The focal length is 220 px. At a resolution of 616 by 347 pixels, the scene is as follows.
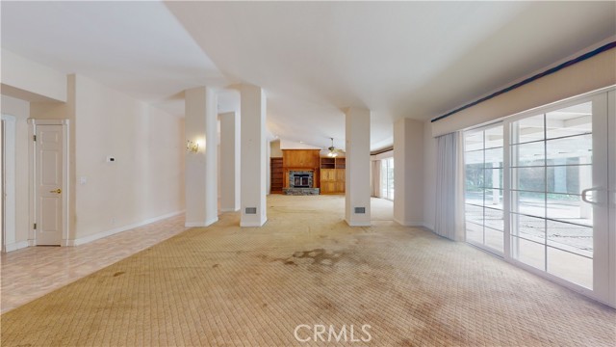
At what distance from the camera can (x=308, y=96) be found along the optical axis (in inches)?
187

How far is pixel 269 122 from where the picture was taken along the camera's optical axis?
8.58 meters

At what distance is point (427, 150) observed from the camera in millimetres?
4789

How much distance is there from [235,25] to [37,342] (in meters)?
3.41

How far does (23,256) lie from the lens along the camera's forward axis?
10.2 feet

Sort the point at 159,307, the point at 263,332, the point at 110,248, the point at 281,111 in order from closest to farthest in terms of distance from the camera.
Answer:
1. the point at 263,332
2. the point at 159,307
3. the point at 110,248
4. the point at 281,111

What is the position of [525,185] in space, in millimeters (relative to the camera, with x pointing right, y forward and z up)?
(2730, 2707, -151)

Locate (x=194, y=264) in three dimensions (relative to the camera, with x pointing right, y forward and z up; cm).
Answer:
(-146, 278, -117)

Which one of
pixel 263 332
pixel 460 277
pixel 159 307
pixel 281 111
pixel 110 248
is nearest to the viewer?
pixel 263 332

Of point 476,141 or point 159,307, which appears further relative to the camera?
point 476,141

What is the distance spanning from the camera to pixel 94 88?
13.0 ft

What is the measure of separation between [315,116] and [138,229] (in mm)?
5106

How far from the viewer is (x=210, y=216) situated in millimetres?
4973

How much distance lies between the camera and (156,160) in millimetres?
5477

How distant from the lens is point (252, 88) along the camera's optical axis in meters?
4.70

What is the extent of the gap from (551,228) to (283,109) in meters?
5.70

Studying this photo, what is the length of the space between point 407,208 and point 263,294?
396 centimetres

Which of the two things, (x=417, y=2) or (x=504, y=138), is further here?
(x=504, y=138)

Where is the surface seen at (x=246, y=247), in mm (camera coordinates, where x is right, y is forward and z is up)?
(-977, 3441, -1177)

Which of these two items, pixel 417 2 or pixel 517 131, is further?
pixel 517 131

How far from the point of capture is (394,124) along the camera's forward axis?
5461 mm

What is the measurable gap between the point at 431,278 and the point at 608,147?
6.44 ft

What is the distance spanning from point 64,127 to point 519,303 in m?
6.54
